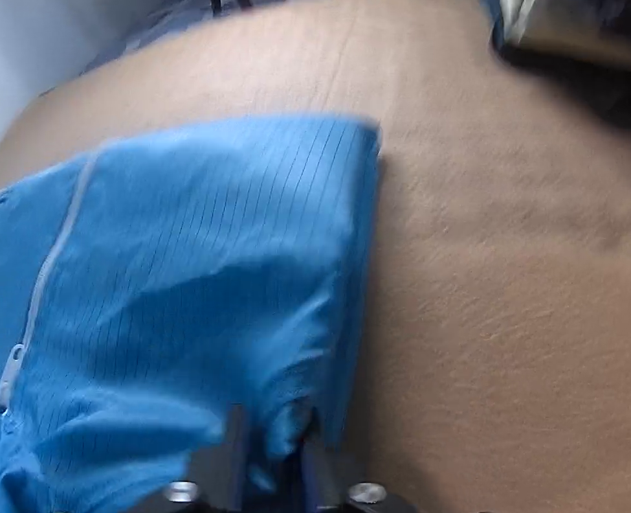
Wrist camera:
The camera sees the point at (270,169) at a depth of 15.5 centimeters.
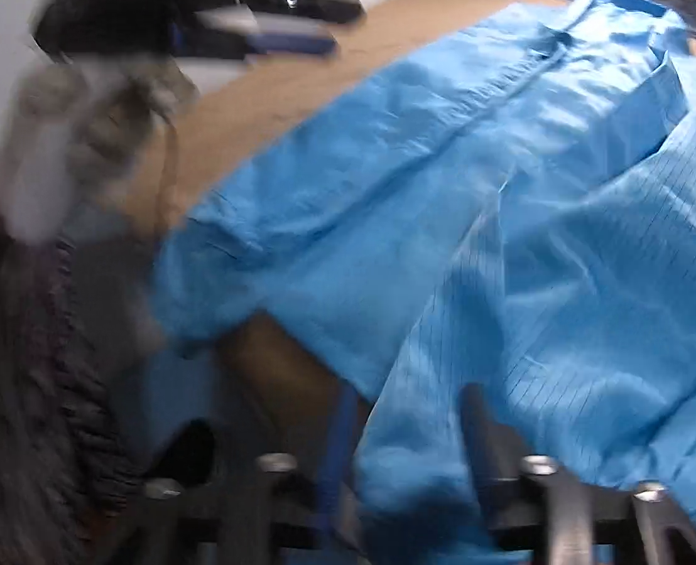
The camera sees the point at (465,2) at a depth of 53.8 centimeters.
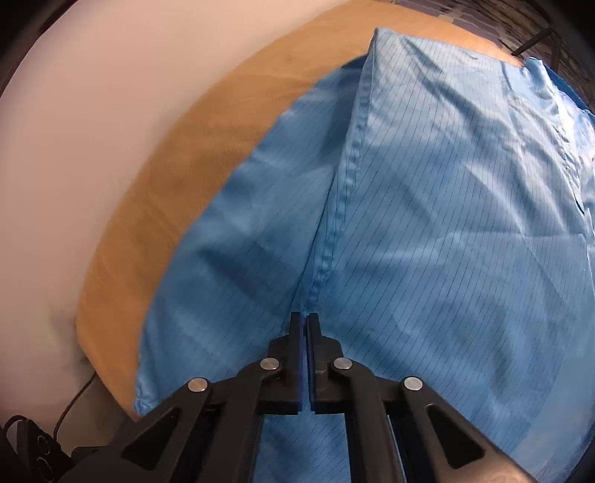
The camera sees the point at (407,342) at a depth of 10.3 centimeters.
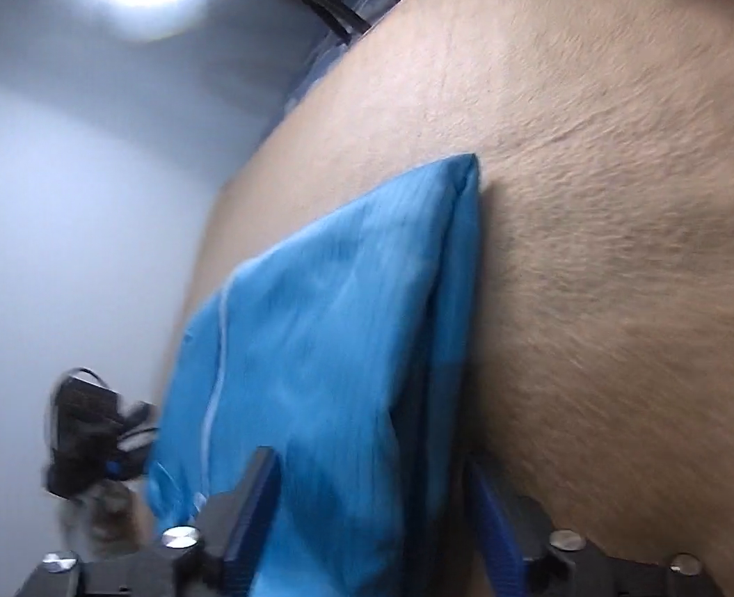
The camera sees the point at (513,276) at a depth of 12.2 centimeters.
